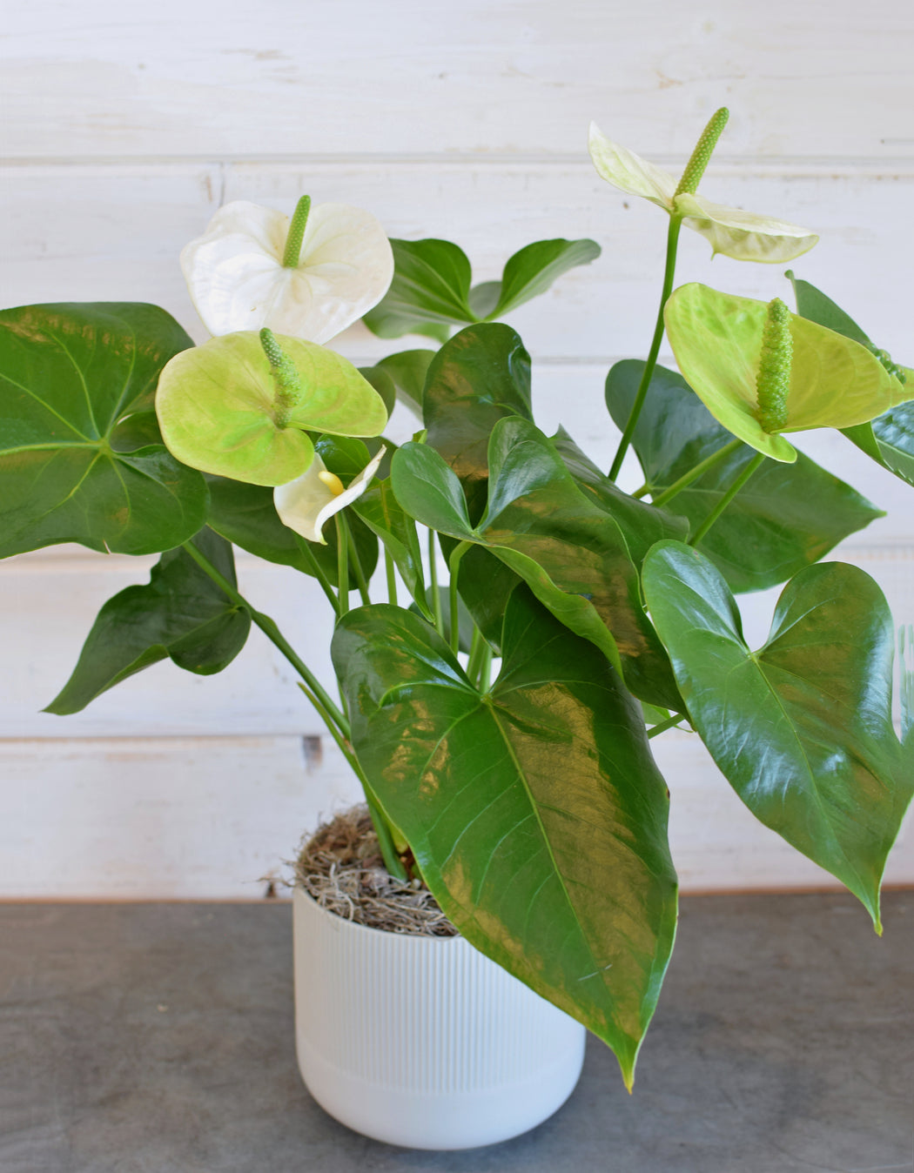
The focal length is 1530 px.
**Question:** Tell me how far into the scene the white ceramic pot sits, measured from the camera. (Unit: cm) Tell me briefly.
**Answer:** Around 76.4 centimeters.

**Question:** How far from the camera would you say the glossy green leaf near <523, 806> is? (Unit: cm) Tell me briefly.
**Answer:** It's about 61.4 centimeters away.

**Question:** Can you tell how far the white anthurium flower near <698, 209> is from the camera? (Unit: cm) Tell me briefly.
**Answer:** I'd say 69.1 centimeters.

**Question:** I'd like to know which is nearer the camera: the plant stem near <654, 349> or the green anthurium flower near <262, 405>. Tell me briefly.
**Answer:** The green anthurium flower is closer to the camera.

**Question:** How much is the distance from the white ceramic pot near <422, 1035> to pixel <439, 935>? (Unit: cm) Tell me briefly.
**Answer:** It's about 5.1 centimeters.

